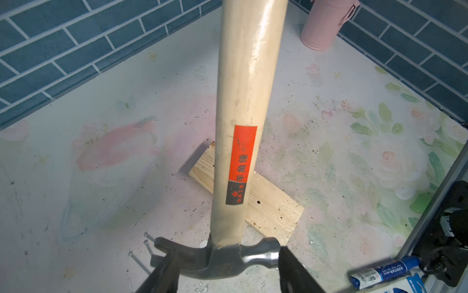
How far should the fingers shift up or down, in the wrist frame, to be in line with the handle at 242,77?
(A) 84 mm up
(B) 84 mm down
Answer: (A) 84 mm up
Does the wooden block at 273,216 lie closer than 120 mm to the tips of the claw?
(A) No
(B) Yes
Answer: (A) No
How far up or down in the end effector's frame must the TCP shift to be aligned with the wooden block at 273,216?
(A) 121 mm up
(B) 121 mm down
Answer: (B) 121 mm down
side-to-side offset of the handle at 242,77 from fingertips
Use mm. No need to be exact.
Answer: 7 mm to the right.
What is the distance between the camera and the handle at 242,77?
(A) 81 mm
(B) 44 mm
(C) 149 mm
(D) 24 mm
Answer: (A) 81 mm
